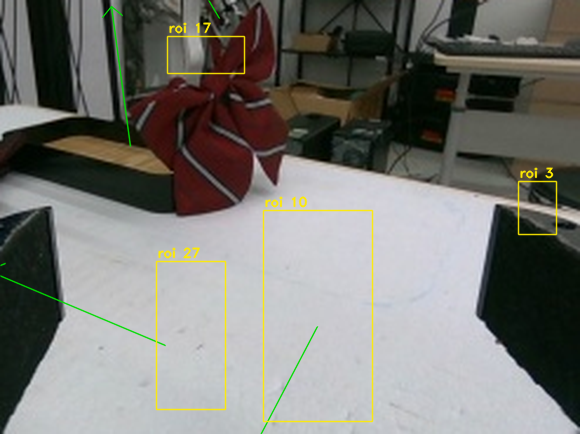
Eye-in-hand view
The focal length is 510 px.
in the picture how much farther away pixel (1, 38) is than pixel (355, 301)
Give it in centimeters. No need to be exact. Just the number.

101

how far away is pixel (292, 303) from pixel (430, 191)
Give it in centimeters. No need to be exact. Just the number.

21

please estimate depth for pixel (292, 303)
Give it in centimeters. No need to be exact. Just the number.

27

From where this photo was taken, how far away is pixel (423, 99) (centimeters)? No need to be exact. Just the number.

281

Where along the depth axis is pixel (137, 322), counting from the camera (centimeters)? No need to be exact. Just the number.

24

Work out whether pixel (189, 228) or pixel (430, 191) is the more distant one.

pixel (430, 191)

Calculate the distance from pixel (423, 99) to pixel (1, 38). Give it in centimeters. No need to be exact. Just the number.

213

